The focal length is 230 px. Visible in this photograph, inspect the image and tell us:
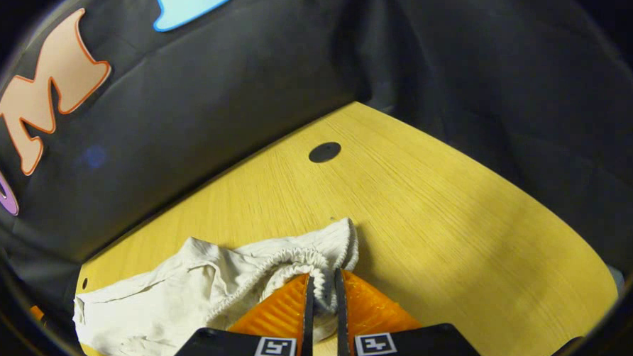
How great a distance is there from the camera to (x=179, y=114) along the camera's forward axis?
340 millimetres

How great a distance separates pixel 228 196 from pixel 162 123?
0.20 m

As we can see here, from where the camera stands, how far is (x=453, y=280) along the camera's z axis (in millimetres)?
149

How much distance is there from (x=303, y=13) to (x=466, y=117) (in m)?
0.44

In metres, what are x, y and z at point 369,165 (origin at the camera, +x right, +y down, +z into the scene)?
(0.073, -0.019, 0.304)

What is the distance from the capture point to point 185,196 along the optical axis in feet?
1.45

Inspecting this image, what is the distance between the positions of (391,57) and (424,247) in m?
0.45

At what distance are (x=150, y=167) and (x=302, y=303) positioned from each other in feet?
1.43

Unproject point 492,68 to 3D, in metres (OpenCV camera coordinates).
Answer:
(0.348, -0.250, 0.295)

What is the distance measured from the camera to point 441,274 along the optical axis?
6.20 inches

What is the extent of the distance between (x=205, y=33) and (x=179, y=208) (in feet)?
1.28

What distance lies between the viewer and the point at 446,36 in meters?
0.33

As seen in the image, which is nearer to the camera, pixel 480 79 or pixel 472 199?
pixel 472 199

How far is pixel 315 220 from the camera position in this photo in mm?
263

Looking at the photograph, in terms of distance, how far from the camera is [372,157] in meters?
0.32

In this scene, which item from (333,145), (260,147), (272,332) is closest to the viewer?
(272,332)

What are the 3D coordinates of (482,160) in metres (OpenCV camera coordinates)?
(0.416, -0.051, 0.454)

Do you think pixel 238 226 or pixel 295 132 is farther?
pixel 295 132

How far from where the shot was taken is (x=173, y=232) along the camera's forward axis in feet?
1.15

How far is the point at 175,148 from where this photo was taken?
0.37 m

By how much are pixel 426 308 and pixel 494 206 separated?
13.7 centimetres

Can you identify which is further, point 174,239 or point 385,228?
point 174,239

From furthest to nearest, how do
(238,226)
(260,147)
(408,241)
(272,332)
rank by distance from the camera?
1. (260,147)
2. (238,226)
3. (408,241)
4. (272,332)
